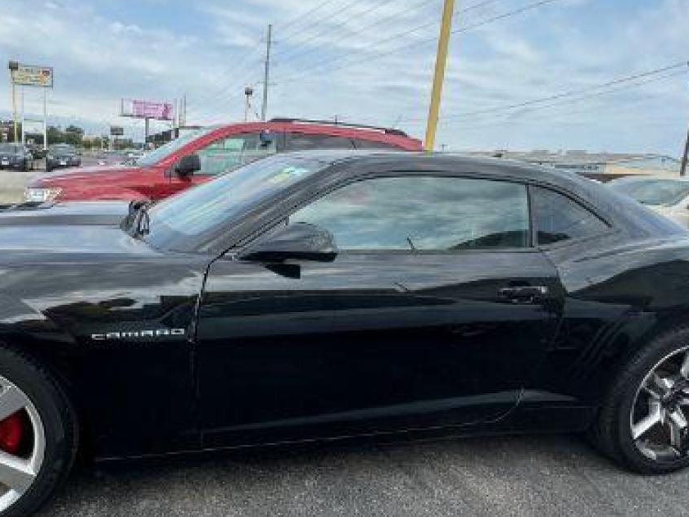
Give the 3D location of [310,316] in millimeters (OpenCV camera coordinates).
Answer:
(-127, 208, 2066)

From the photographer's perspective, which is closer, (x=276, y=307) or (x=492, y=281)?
(x=276, y=307)

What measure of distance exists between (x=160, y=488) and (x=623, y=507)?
6.19 ft

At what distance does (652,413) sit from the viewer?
2.84m

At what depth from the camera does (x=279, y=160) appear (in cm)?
285

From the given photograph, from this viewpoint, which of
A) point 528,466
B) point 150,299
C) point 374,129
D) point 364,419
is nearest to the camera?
point 150,299

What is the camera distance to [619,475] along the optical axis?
9.28ft

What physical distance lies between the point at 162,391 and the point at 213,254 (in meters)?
0.51

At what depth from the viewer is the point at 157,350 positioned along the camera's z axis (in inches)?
74.5

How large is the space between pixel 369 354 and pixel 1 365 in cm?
128

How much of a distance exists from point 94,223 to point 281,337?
117 centimetres

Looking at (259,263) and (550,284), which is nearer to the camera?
(259,263)

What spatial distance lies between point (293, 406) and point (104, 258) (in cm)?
87

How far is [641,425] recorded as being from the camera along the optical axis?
282cm

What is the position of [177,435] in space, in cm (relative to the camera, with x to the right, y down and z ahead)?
(-60, 64, 201)

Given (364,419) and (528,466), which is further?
(528,466)

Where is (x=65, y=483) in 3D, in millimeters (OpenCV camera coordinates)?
(-1080, 874, 2101)

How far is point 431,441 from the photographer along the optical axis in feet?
8.08

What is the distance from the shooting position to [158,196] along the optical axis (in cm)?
543

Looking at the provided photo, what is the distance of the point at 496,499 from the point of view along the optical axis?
2.48 metres

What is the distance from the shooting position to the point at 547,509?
2467 mm

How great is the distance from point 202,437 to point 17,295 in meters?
0.81

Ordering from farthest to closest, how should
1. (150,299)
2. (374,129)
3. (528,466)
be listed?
(374,129)
(528,466)
(150,299)
